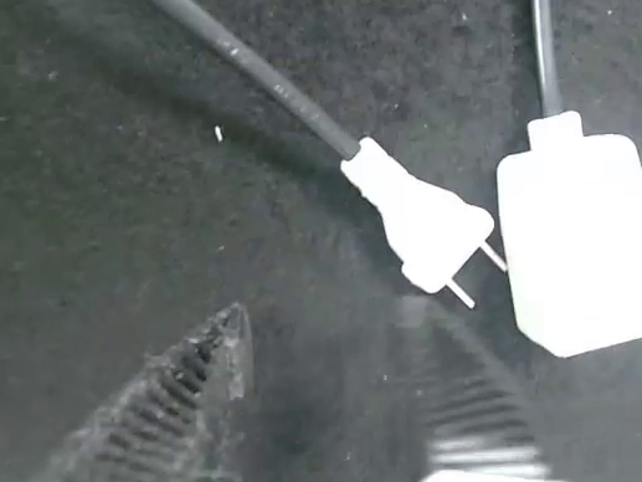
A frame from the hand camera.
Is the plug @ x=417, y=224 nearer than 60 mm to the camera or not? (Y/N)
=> N
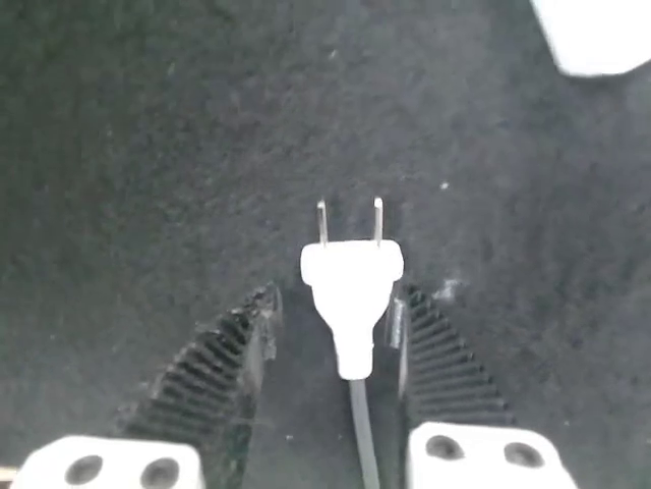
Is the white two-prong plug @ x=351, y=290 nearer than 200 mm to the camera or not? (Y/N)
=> Y
